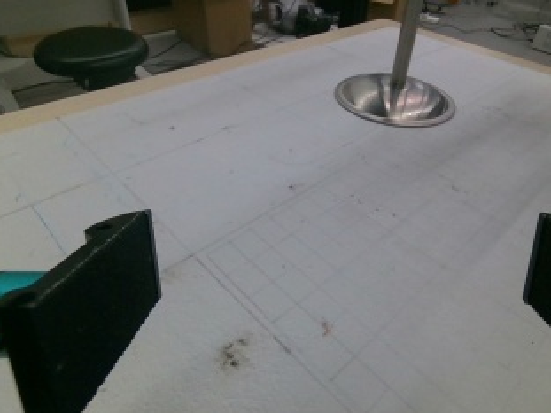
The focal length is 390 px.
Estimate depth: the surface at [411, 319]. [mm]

232 millimeters.

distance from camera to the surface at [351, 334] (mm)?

226 millimeters.

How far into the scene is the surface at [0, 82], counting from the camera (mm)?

1704 millimeters.

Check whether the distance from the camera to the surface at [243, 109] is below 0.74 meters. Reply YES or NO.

YES.

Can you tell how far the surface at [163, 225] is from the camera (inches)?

11.6 inches.

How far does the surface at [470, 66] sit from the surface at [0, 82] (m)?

1.875 meters.

